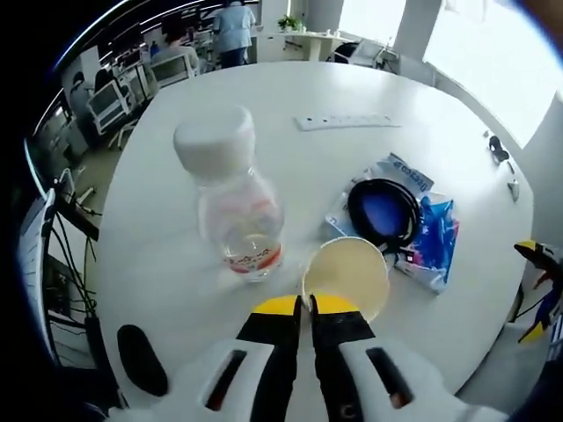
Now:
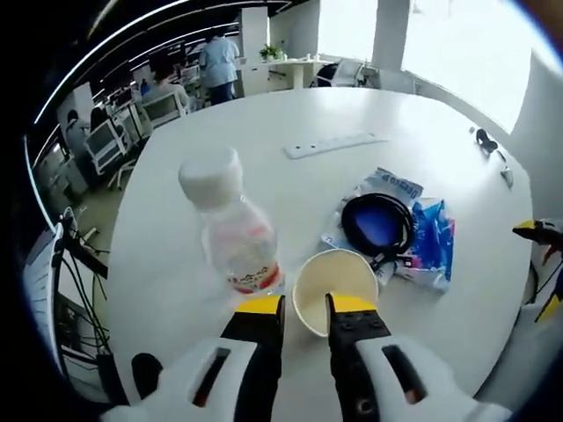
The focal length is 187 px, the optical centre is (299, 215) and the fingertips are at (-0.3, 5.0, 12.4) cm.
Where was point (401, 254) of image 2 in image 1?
[404, 247]
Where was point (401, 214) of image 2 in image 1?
[409, 205]
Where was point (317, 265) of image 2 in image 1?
[329, 253]
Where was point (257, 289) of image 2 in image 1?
[253, 269]
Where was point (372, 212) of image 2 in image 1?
[380, 198]
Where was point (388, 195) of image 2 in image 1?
[398, 183]
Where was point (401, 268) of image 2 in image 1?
[402, 262]
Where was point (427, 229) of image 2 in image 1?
[433, 225]
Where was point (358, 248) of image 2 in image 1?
[362, 234]
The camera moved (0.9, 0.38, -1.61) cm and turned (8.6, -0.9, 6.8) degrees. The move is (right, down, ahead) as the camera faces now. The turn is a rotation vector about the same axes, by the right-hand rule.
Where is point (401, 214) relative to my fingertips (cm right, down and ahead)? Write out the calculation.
Match in image 1: (409, 205)
Lens distortion: too large to triangulate
Depth by eye ≈ 25.7 cm
Right of the camera ≈ 15.7 cm
Down from the camera ≈ -0.3 cm
Offset = (right, down, depth) − fingertips = (15.7, -0.3, 25.7) − (-0.3, 5.0, 12.4) = (16.0, -5.3, 13.3) cm
Between the fingers? no
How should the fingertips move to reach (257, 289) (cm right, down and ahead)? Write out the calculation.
Match in image 1: (253, 269)
Lens distortion: too large to triangulate
Depth by eye ≈ 14.5 cm
Right of the camera ≈ -3.6 cm
Down from the camera ≈ 6.2 cm
Offset = (right, down, depth) − fingertips = (-3.6, 6.2, 14.5) − (-0.3, 5.0, 12.4) = (-3.3, 1.2, 2.1) cm
Between the fingers? no
